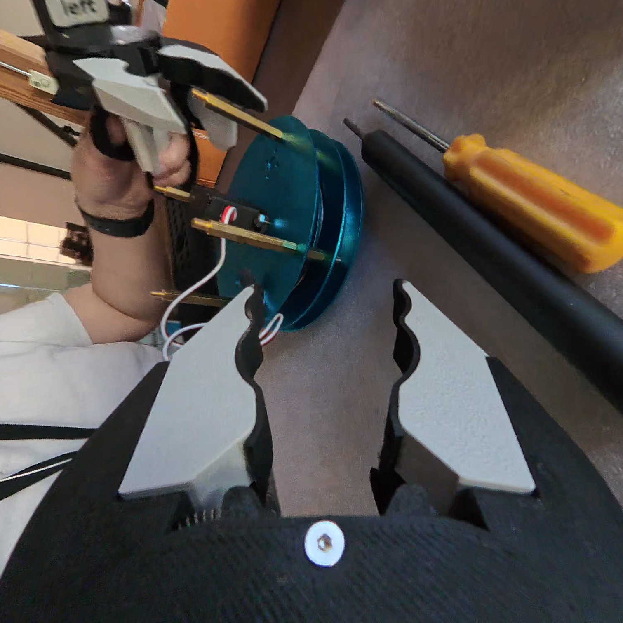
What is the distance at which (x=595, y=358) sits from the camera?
0.261 ft

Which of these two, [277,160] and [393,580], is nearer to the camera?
[393,580]

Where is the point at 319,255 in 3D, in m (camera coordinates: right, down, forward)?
(0.005, -0.028, 0.165)

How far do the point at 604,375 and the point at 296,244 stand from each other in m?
0.12

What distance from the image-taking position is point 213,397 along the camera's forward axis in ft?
0.27

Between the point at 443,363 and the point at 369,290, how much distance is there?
0.285 ft

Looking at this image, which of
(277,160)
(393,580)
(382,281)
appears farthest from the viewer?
(277,160)

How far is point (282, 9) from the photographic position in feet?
1.01

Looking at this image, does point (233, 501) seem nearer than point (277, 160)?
Yes

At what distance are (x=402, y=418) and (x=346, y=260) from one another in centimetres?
10.7

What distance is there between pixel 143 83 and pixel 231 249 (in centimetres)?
10.1

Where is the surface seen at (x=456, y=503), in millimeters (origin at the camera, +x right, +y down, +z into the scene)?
(28, 37, 62)

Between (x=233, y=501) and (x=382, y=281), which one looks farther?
(x=382, y=281)

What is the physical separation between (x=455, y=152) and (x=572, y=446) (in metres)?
0.10

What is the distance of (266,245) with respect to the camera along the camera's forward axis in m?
0.15

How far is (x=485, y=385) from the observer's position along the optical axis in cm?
8.0

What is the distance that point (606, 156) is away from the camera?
0.09 metres

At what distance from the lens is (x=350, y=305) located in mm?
182

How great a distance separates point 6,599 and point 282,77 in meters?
0.35

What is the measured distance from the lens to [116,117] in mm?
241

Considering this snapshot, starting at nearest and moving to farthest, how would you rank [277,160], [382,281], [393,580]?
1. [393,580]
2. [382,281]
3. [277,160]

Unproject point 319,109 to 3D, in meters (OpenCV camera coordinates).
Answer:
(0.006, -0.141, 0.231)

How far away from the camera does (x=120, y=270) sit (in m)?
0.40
